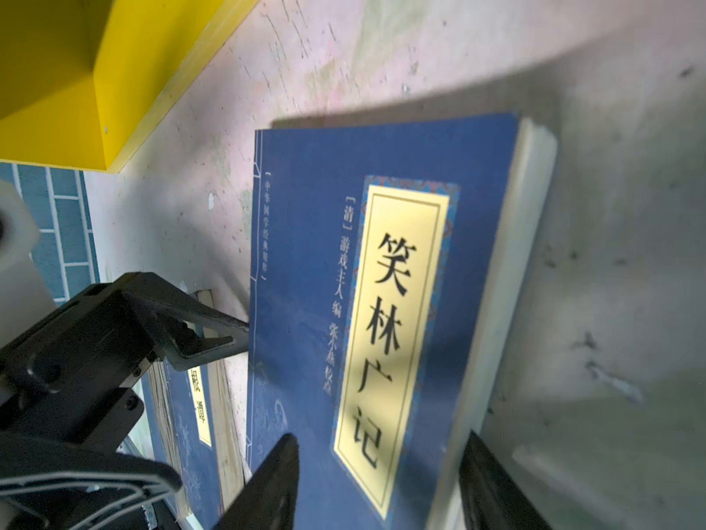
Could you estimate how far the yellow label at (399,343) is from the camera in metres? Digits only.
0.080
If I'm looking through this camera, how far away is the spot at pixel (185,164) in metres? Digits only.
0.241
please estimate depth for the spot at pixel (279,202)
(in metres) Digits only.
0.128
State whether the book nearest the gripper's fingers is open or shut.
Shut
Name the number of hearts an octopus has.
An octopus has three hearts.
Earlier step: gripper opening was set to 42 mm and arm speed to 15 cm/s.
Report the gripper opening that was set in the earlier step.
The gripper opening was set to 42 mm.
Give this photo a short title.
Gripper Over a Blue Book
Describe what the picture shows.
A black gripper reaches towards a blue paperback with Chinese writing on a yellow panel, lying on a worn, pale surface near a yellow object and another blue book.
